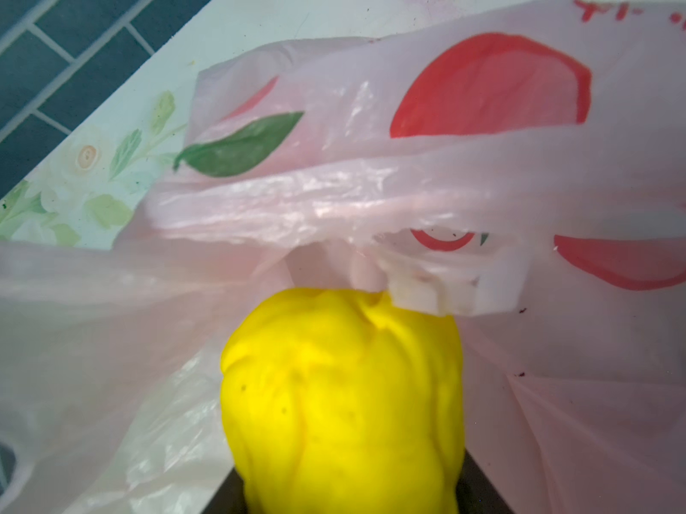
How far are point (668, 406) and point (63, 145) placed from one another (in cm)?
48.5

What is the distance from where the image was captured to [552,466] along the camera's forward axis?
0.14m

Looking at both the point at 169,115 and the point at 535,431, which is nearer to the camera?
the point at 535,431

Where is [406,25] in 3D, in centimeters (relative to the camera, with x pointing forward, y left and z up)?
(22.9, -5.0, 16.7)

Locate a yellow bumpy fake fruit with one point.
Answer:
(345, 401)

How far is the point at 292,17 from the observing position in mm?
263

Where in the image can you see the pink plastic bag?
(420, 187)

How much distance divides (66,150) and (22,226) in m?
0.08

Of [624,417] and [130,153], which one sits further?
[130,153]

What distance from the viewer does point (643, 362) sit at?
0.459 feet

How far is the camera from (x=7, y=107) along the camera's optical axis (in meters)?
0.30

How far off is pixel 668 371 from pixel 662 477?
4.7 cm

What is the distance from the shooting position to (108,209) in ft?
0.83

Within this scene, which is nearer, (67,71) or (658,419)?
(658,419)

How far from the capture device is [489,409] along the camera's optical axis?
149 millimetres

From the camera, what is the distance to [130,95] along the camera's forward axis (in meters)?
0.29

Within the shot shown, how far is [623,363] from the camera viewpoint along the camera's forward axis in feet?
0.47

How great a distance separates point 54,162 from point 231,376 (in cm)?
34.9

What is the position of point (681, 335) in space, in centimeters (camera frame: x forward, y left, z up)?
(13.9, -17.0, -3.7)
